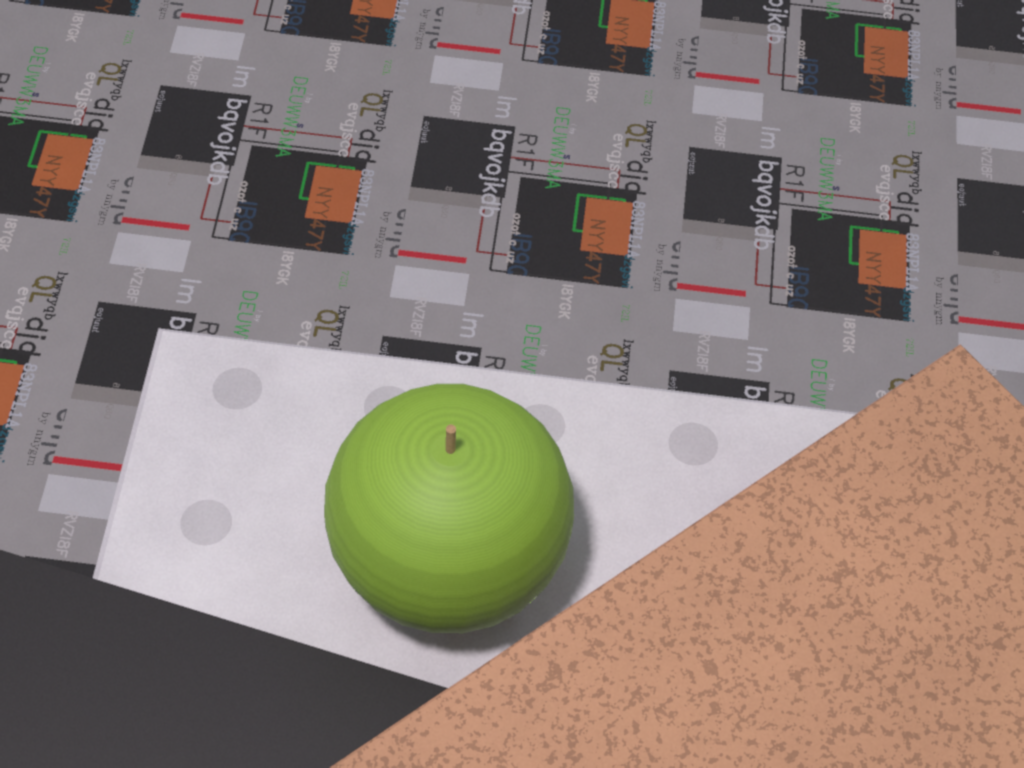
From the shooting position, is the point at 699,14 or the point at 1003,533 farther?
the point at 699,14

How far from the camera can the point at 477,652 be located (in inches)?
20.16

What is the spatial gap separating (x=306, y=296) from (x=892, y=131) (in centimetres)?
45.3

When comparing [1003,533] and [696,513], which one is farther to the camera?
[696,513]

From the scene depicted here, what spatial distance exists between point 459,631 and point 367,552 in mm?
35

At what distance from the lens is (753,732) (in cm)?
42.0

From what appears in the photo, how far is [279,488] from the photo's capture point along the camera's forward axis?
53.7 cm

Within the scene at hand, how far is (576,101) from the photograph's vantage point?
4.632 ft

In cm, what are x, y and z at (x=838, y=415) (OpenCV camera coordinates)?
(9.6, 0.9, 55.7)

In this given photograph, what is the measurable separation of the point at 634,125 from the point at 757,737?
101.9 cm

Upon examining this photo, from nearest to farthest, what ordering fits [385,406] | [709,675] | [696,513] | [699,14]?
[709,675]
[385,406]
[696,513]
[699,14]

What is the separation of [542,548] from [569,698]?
65 mm

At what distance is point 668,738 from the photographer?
1.372ft

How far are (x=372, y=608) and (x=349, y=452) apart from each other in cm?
5.4

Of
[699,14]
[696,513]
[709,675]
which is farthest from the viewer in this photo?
[699,14]

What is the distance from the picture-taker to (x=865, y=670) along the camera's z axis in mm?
429

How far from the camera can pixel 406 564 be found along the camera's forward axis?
472 millimetres

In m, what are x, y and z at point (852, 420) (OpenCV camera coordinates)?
(0.083, 0.009, 0.464)

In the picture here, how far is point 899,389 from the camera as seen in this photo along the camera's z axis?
1.540 feet

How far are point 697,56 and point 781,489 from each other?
3.370 feet

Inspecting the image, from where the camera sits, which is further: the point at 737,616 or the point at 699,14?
the point at 699,14

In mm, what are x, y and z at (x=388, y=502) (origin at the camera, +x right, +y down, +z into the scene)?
(-31, 29, 472)

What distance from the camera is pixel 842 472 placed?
456 mm
